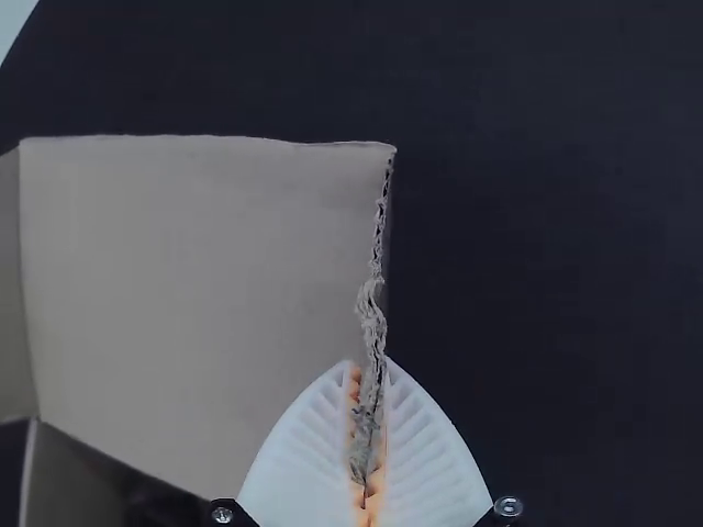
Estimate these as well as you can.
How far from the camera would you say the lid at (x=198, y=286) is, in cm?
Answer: 18.3
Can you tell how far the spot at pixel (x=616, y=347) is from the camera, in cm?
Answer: 25.5
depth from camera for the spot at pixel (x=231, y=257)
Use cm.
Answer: 17.6
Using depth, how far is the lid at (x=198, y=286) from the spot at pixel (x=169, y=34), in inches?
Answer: 12.9
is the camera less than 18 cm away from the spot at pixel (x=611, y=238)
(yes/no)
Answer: no
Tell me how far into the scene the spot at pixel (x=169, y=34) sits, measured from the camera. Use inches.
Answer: 16.7
